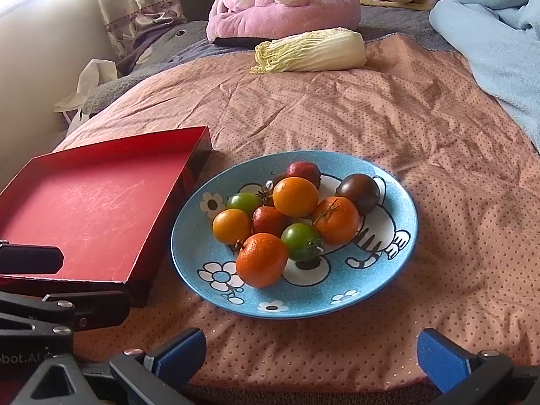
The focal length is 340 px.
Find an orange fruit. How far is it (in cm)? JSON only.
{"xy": [262, 260], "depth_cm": 23.4}
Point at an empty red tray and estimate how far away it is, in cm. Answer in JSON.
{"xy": [87, 209], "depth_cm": 33.9}
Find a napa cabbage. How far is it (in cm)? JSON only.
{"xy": [313, 50], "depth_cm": 49.8}
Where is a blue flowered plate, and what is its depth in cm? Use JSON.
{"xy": [385, 268], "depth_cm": 24.3}
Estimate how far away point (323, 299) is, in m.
0.241
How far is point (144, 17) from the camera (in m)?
1.198
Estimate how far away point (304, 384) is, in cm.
21.2
